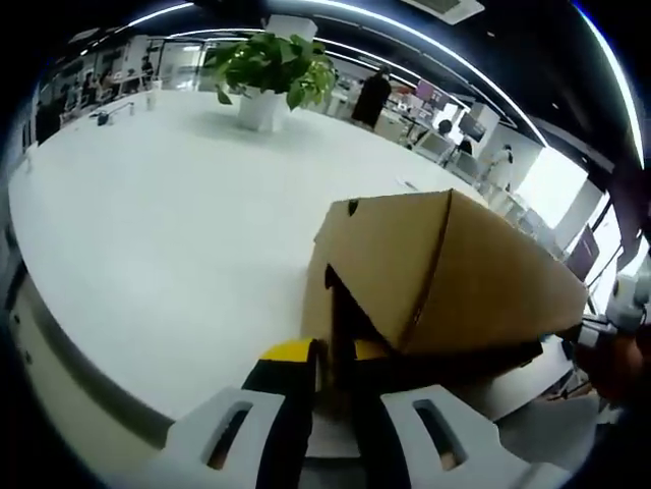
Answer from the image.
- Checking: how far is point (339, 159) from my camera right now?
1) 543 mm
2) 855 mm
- 1)
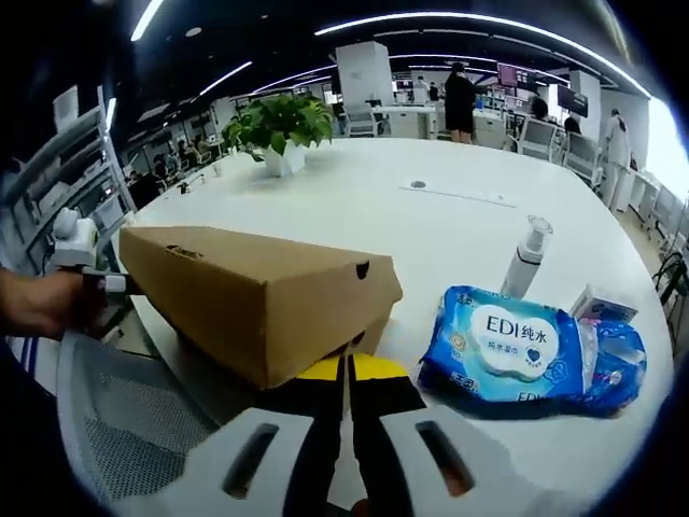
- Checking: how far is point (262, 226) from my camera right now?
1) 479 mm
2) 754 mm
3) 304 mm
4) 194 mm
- 1)
